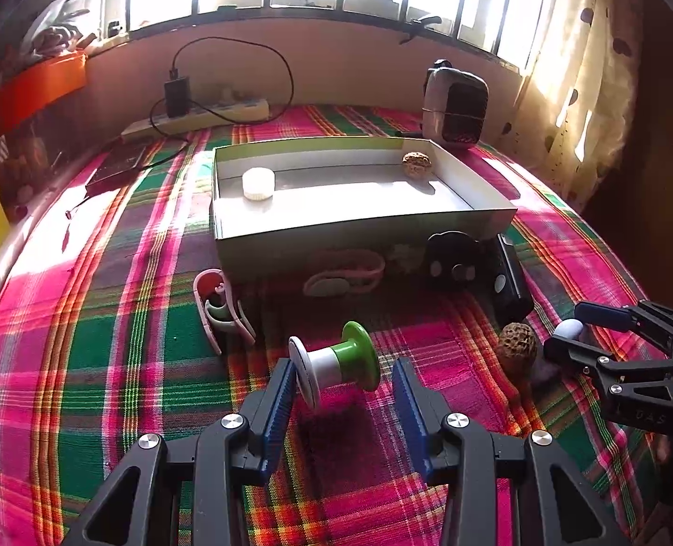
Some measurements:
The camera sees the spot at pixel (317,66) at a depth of 470mm.
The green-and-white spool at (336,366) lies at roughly 110mm from the camera.
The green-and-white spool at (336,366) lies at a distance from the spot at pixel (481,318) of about 112mm.
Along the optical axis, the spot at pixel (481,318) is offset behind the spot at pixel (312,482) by 72mm.
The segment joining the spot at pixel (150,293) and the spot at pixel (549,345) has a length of 261mm.
